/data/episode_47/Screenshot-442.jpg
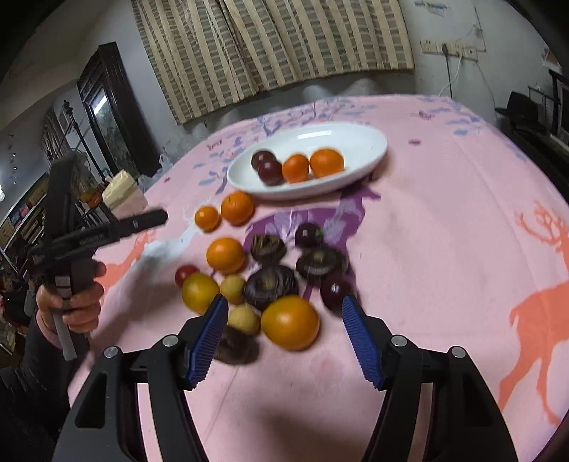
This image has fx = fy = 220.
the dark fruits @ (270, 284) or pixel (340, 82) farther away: Pixel (340, 82)
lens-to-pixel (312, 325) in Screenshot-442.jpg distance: 0.132 meters
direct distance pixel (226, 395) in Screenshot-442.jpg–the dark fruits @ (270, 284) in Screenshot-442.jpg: 0.095 meters
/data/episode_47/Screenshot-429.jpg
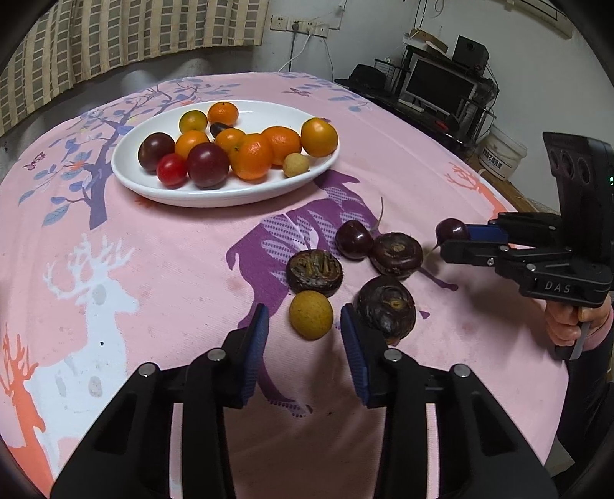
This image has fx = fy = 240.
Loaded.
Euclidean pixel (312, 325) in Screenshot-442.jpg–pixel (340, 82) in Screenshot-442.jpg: 1.164 meters
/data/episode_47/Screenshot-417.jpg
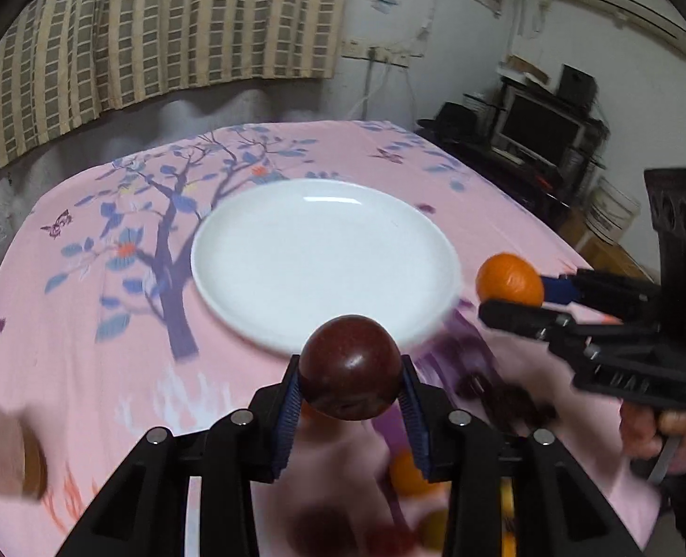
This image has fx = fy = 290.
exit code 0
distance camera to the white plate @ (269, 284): 0.255 meters
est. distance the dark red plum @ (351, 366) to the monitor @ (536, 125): 1.601 meters
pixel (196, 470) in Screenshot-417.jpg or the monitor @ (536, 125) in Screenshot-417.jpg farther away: The monitor @ (536, 125) in Screenshot-417.jpg
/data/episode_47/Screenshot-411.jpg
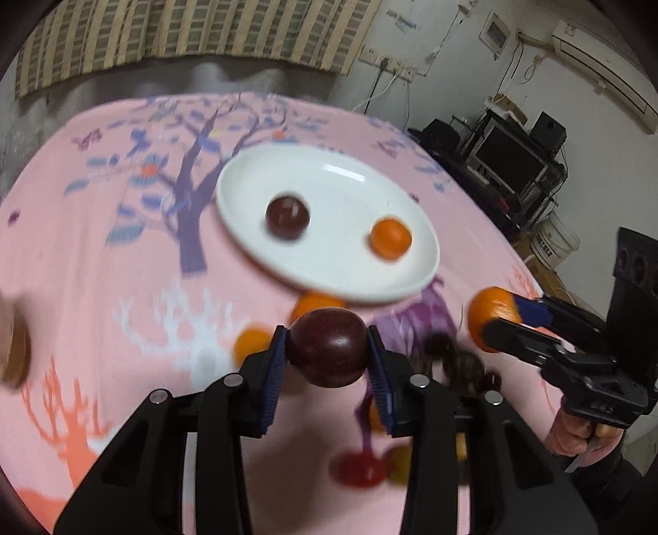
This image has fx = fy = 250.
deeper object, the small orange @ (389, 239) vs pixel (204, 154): Pixel (204, 154)
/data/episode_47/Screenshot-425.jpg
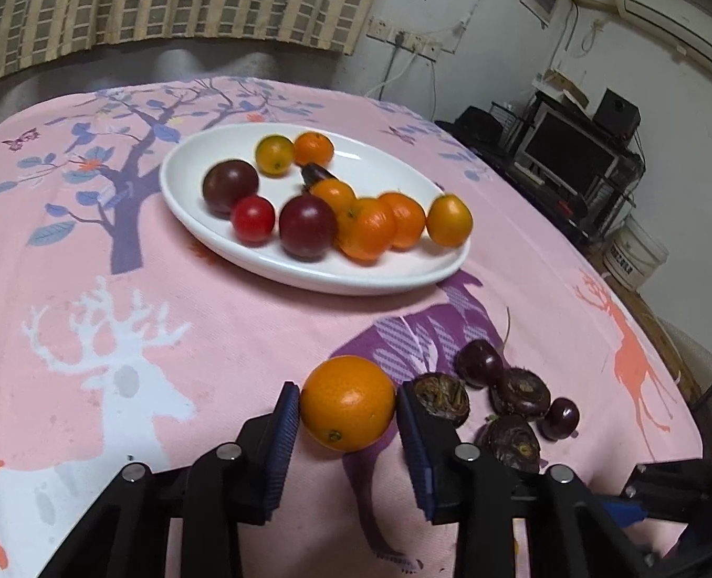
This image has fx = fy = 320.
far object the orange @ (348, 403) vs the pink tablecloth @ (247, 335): The pink tablecloth
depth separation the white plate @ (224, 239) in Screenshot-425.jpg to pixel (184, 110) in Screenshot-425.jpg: 0.195 meters
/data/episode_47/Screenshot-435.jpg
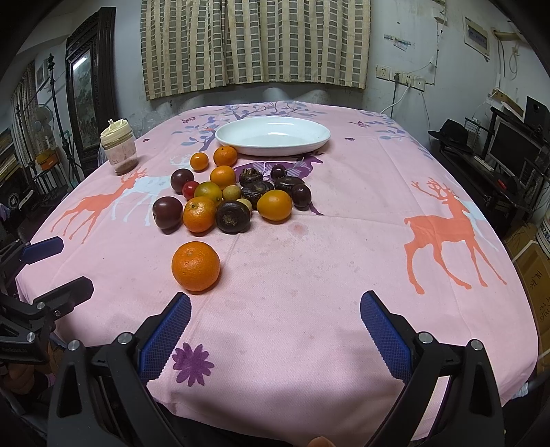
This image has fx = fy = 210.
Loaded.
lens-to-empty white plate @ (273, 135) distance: 0.476 meters
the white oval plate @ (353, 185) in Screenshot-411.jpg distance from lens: 0.346 meters
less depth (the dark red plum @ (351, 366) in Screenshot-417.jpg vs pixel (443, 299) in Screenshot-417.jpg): The dark red plum @ (351, 366) in Screenshot-417.jpg
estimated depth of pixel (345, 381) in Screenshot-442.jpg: 0.116 meters
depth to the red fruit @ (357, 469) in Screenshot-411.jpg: 0.117 meters
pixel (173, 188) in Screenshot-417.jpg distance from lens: 0.360 meters
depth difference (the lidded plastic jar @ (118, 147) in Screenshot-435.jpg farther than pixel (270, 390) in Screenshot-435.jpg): 0.235 meters
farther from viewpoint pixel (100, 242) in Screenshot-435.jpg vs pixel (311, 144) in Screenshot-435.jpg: Pixel (311, 144) in Screenshot-435.jpg
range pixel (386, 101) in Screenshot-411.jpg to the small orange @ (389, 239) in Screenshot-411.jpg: 1.177 meters
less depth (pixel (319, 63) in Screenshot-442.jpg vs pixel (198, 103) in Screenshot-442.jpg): Pixel (319, 63) in Screenshot-442.jpg
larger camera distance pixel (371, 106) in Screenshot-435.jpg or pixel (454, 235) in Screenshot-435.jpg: Pixel (371, 106) in Screenshot-435.jpg
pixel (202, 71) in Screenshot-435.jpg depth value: 0.892 meters
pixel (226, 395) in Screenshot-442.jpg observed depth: 0.129 meters
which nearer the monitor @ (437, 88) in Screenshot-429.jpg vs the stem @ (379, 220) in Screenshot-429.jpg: The stem
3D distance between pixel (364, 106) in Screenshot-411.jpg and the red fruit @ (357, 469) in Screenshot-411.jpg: 1.307 meters
